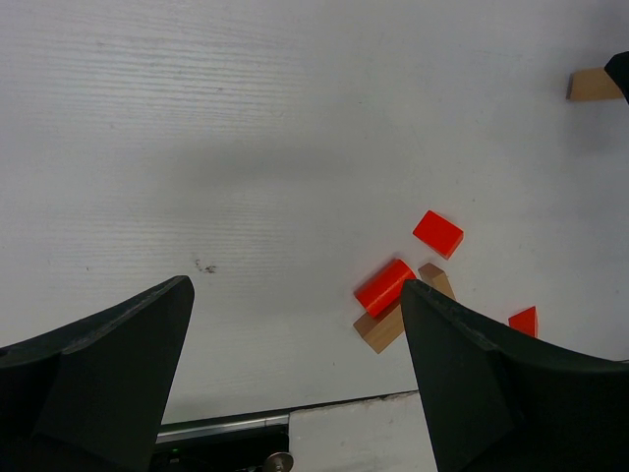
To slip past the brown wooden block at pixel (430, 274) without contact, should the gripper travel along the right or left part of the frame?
Left.
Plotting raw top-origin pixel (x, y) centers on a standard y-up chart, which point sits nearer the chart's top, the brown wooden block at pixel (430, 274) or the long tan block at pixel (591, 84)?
The brown wooden block.
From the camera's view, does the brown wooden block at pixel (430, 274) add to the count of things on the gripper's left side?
No.
